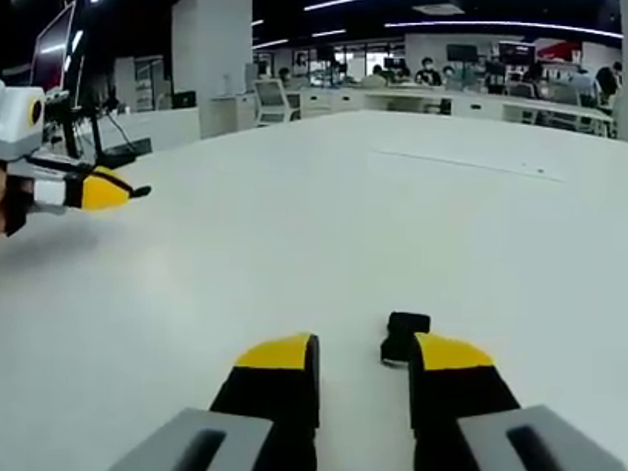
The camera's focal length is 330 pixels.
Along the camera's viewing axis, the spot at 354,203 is 0.31 m out.
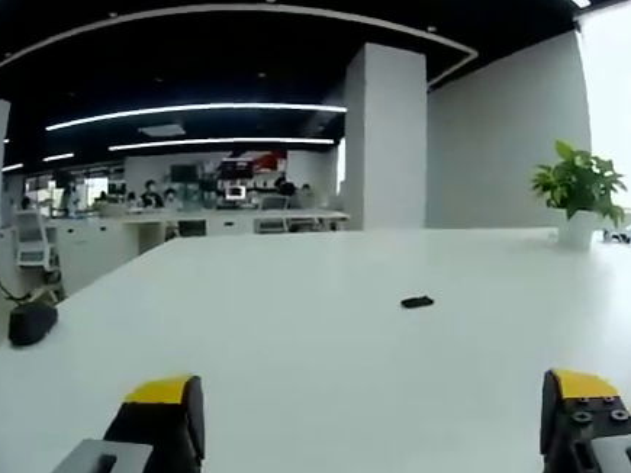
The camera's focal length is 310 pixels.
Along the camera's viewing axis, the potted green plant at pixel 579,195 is 0.71 m out.
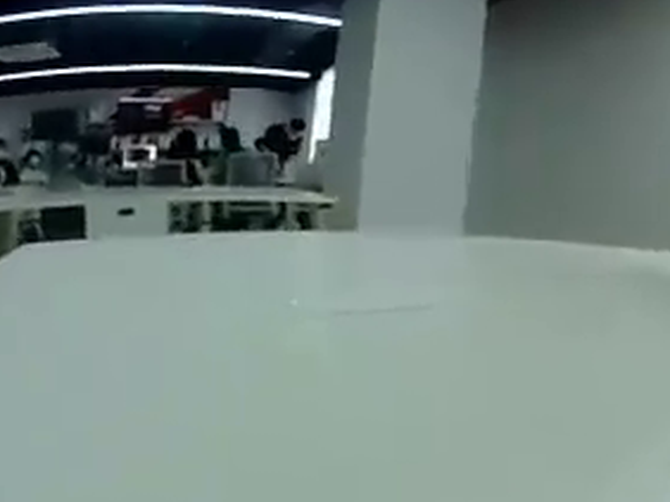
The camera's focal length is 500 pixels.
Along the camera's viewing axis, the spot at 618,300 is 0.63 m out.
